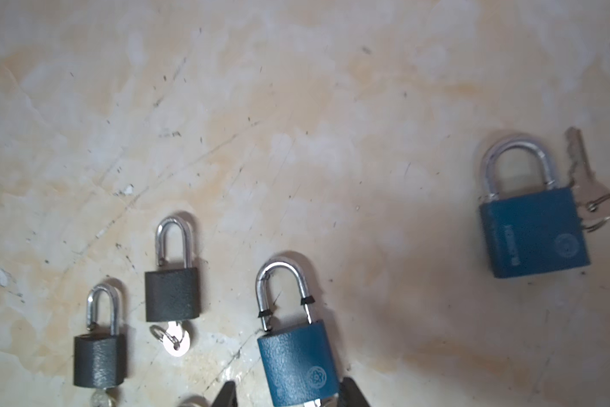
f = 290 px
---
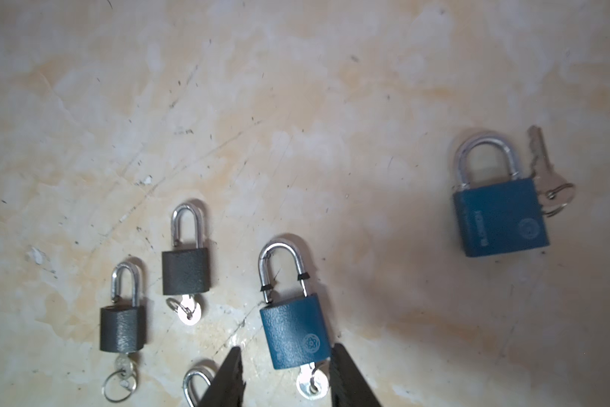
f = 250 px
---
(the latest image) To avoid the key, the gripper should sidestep left.
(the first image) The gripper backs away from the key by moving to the left.
